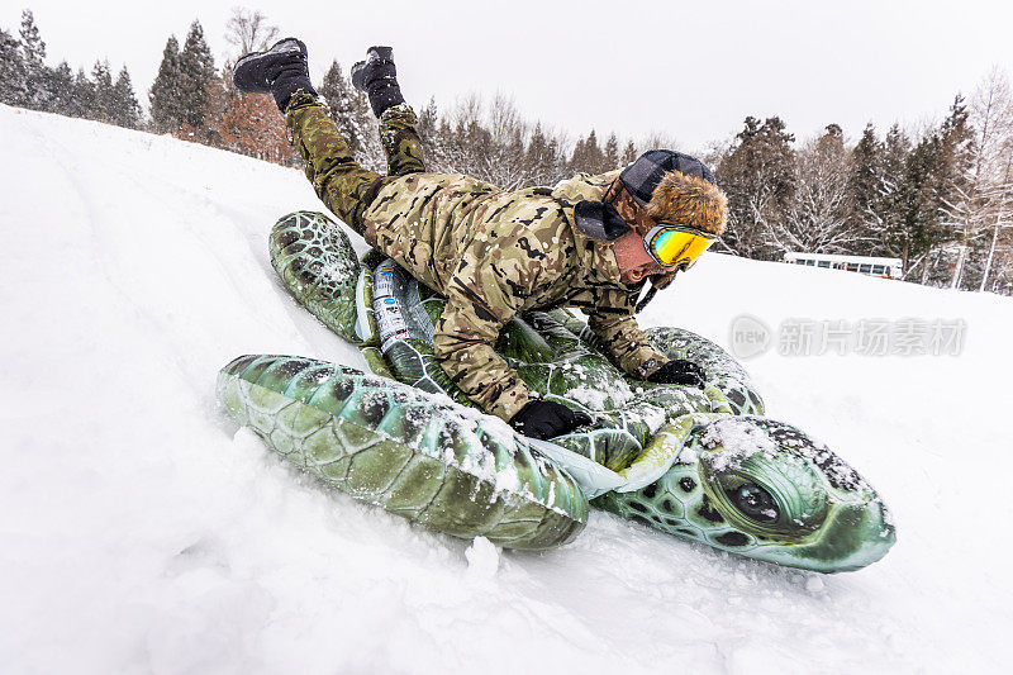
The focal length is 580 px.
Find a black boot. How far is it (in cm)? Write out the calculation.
Location: (275, 72)
Edges: (232, 79), (308, 66)
Size in pixels = sqrt((308 - 232)^2 + (79 - 66)^2) = 77 px
Physical size ≈ 27.5 cm
Depth = focal length * physical size / size in pixels = 580 * 27.5 / 77 = 207.1 cm
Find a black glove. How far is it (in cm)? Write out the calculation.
Location: (547, 419)
Edges: (510, 421), (591, 419)
Size in pixels = sqrt((591 - 510)^2 + (421 - 419)^2) = 81 px
Physical size ≈ 16.2 cm
Depth = focal length * physical size / size in pixels = 580 * 16.2 / 81 = 116.0 cm
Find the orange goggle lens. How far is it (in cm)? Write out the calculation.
Location: (676, 246)
Edges: (643, 245), (709, 246)
Size in pixels = sqrt((709 - 643)^2 + (246 - 245)^2) = 66 px
Physical size ≈ 13.7 cm
Depth = focal length * physical size / size in pixels = 580 * 13.7 / 66 = 120.4 cm
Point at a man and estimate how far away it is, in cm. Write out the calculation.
Location: (503, 236)
Edges: (233, 76), (704, 376)
Size in pixels = sqrt((704 - 233)^2 + (376 - 76)^2) = 558 px
Physical size ≈ 124.1 cm
Depth = focal length * physical size / size in pixels = 580 * 124.1 / 558 = 129.0 cm
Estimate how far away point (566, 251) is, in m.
1.266
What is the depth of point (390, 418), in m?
0.880
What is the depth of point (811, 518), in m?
1.044
